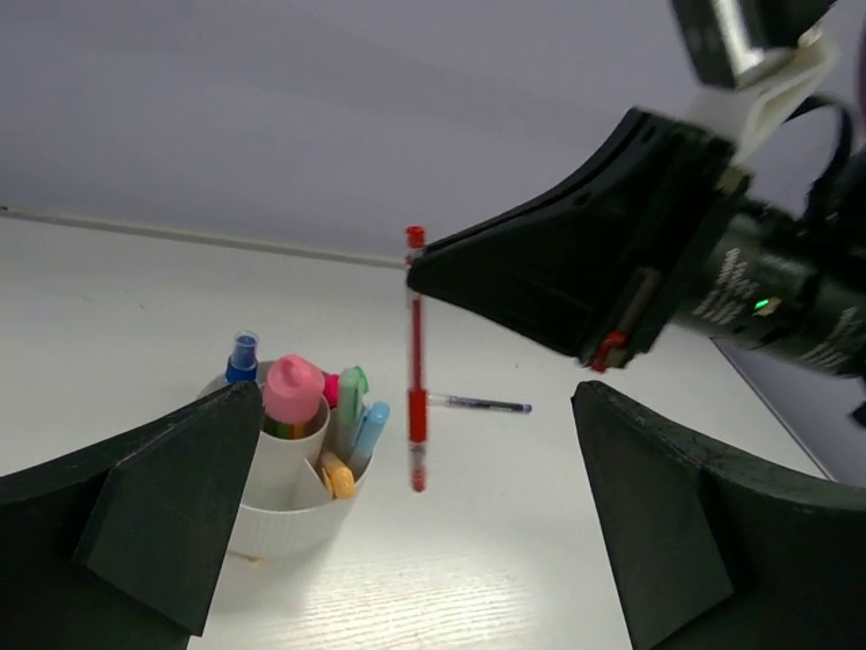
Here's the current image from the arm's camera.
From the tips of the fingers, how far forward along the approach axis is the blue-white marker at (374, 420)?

0.116 meters

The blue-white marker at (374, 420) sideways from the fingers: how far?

0.040 meters to the left

